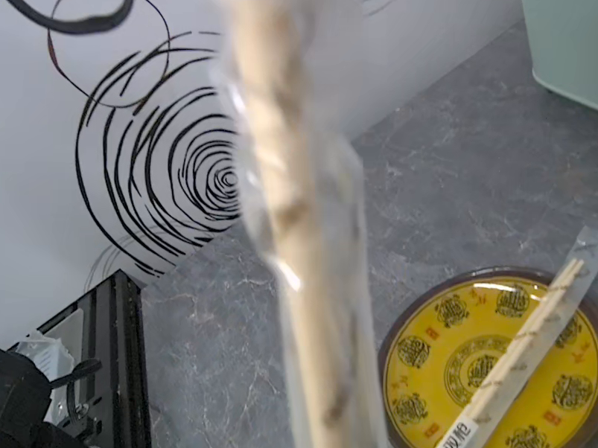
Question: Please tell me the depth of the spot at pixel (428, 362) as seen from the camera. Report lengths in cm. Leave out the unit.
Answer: 33.7

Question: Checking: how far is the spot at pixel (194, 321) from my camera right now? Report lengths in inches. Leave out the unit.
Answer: 20.6

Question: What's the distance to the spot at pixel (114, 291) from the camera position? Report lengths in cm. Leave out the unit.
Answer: 66.1

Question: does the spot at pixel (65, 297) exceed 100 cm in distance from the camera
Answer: No.

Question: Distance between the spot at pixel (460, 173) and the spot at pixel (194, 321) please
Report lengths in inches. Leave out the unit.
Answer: 11.9

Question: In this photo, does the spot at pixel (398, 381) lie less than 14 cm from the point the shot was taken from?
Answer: No.

